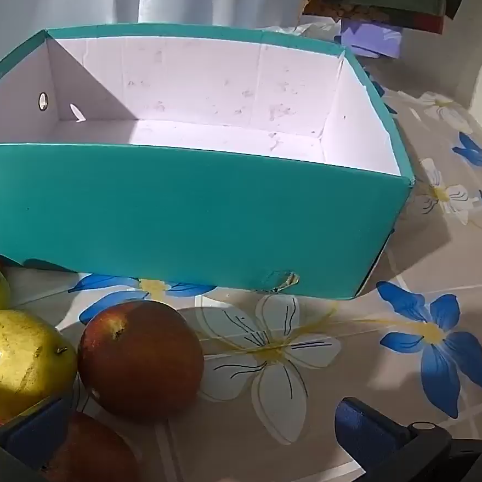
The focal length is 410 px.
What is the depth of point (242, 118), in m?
0.382
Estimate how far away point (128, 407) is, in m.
0.196
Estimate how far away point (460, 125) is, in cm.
44.5
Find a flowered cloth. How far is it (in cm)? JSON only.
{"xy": [464, 333], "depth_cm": 26.4}
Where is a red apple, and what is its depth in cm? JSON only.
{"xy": [141, 358], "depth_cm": 19.3}
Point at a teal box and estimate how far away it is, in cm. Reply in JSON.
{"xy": [229, 157], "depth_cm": 18.7}
